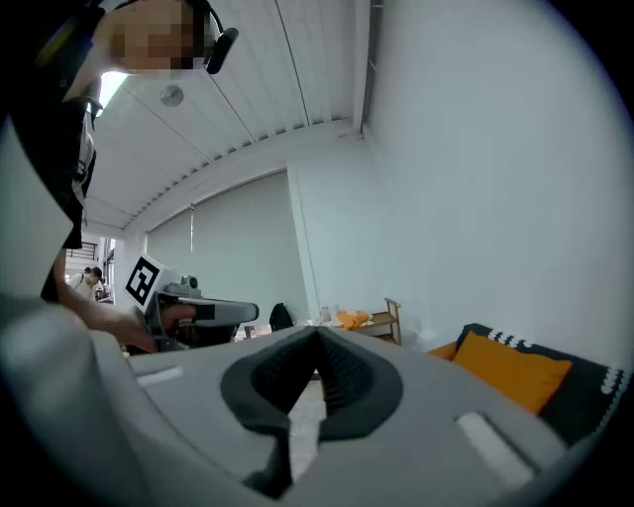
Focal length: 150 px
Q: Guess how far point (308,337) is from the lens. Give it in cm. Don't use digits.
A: ten centimetres
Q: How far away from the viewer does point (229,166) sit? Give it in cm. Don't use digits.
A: one hundred seventy-six centimetres
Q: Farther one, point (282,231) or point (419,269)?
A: point (282,231)
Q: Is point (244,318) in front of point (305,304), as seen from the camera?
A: yep
